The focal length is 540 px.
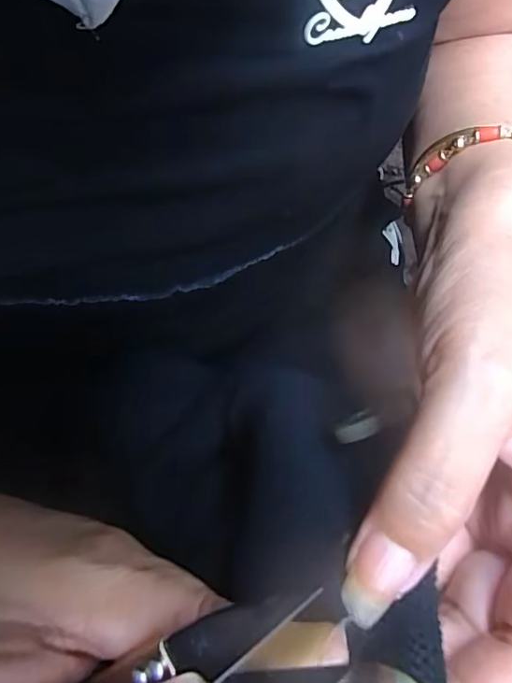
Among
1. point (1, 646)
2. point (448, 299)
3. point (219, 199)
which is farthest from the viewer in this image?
point (219, 199)

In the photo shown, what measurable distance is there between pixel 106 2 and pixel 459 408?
140 millimetres

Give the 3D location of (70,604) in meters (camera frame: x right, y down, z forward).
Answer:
(-0.038, 0.053, 0.127)

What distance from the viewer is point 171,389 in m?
0.28

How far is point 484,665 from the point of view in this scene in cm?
12.7

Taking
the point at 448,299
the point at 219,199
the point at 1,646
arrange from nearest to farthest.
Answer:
the point at 1,646 < the point at 448,299 < the point at 219,199

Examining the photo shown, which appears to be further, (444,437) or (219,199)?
(219,199)

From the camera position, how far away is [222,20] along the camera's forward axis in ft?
0.49

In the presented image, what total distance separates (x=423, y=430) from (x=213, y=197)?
0.12 metres

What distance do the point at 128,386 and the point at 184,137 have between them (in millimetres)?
141

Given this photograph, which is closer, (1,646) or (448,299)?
(1,646)

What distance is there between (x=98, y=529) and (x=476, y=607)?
95 millimetres

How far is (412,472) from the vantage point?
0.13 meters

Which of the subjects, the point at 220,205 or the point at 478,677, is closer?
the point at 478,677

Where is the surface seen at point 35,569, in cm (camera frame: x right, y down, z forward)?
(-4.6, 4.7, 13.1)

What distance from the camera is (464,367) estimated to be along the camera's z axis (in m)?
0.13

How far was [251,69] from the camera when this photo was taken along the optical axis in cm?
16.1

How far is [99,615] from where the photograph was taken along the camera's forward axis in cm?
12.7

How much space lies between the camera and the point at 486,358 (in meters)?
0.12

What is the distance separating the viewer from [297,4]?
0.15 metres

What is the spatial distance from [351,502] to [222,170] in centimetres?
11.3

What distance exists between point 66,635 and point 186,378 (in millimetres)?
166

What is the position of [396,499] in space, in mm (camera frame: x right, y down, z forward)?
(33, 35, 131)
